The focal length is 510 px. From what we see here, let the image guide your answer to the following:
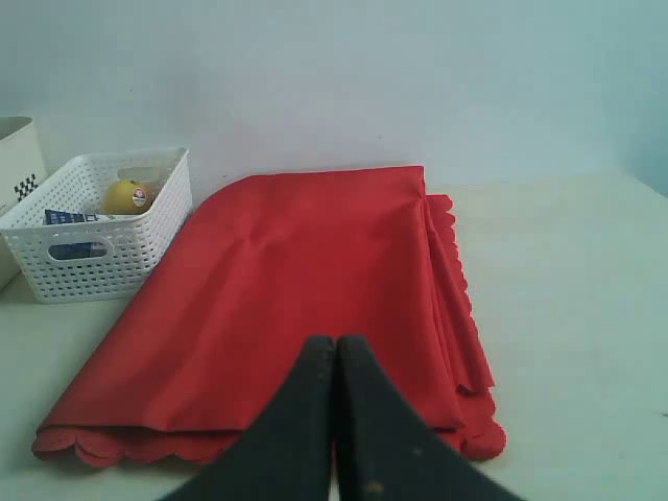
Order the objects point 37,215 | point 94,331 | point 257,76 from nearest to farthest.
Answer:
point 94,331 < point 37,215 < point 257,76

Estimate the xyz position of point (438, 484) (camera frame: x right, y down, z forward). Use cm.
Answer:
(1.3, 3.1, 6.4)

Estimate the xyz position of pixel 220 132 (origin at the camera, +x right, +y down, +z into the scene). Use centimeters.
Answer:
(-14.1, -12.5, 65.4)

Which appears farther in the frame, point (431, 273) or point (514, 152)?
point (514, 152)

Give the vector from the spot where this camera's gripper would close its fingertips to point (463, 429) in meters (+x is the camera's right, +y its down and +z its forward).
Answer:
(0.085, 0.097, 0.219)

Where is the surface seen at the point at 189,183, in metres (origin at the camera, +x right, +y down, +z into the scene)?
(-0.180, -0.060, 0.652)

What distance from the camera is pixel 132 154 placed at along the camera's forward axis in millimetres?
657

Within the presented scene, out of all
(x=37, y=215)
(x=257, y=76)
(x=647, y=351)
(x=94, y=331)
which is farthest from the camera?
(x=257, y=76)

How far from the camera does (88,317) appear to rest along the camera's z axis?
494 mm

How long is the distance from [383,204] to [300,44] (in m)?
0.212

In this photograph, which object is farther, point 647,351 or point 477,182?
point 477,182

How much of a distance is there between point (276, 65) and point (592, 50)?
37.9 centimetres

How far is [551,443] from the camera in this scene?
0.333 meters

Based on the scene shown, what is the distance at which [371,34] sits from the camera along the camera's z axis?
60.4 centimetres

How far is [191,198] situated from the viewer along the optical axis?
25.90 inches

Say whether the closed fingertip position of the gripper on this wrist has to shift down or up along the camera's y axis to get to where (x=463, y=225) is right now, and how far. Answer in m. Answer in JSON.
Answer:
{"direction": "up", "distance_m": 0.039}

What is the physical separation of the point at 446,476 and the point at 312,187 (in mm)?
578

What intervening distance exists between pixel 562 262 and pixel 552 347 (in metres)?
0.136

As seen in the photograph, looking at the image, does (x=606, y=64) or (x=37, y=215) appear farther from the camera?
(x=606, y=64)

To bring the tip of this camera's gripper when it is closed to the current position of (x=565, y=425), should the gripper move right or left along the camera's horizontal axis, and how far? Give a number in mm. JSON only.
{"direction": "right", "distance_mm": 153}

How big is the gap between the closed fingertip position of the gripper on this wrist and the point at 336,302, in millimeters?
346

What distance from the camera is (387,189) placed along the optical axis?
0.624m

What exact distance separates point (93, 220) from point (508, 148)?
0.508m

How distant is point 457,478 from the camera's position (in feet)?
0.215

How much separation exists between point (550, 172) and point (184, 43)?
0.497 m

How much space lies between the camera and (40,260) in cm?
49.4

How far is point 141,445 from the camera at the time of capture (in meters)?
0.341
